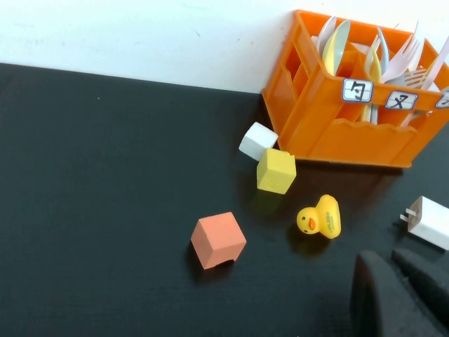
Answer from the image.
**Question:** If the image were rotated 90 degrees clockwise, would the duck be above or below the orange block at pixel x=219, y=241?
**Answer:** below

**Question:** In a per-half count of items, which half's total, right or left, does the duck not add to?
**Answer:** left

